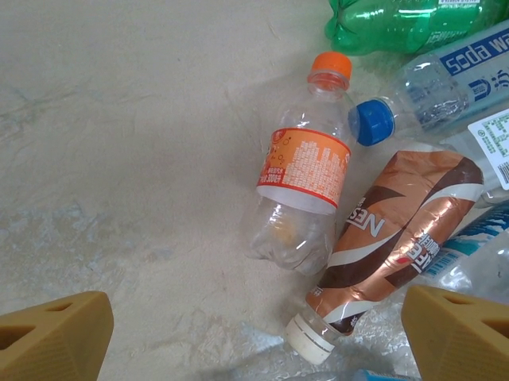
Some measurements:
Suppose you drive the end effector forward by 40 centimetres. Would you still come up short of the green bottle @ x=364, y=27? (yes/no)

no

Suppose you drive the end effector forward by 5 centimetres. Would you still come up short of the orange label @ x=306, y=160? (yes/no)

yes

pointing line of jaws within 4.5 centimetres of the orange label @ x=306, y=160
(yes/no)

yes

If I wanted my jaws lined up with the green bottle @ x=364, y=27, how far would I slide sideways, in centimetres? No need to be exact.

8 right

